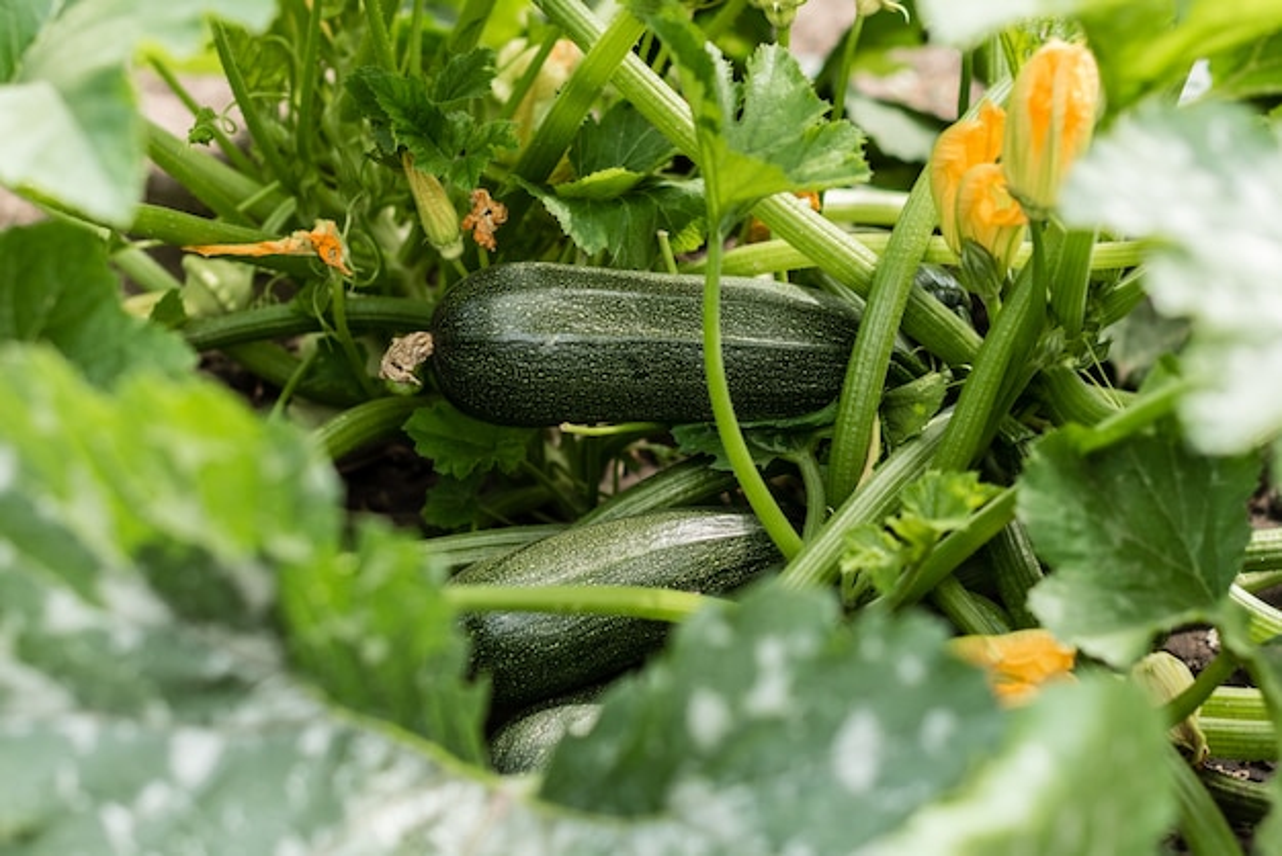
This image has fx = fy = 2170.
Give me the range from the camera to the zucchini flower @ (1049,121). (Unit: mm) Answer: Around 984mm.
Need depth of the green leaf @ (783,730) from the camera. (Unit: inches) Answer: Around 31.2in.
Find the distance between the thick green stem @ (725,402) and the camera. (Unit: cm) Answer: Around 105.2cm.
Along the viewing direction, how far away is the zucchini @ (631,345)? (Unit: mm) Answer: Around 1212mm.
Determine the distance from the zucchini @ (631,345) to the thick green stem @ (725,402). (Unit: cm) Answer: Around 17.0cm.
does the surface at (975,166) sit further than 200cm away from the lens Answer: Nope.
